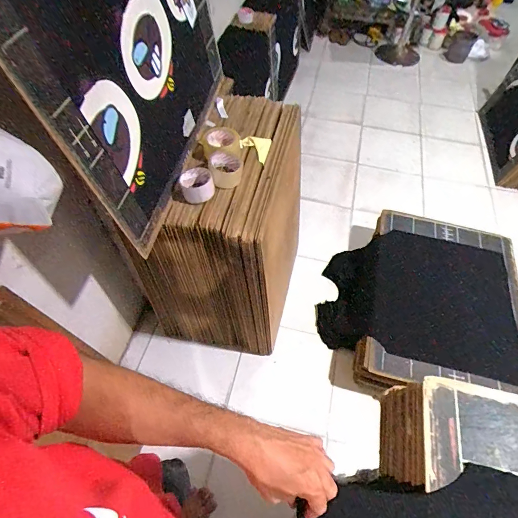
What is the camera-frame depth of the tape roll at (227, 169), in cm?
92.4
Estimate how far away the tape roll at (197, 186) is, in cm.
90.2
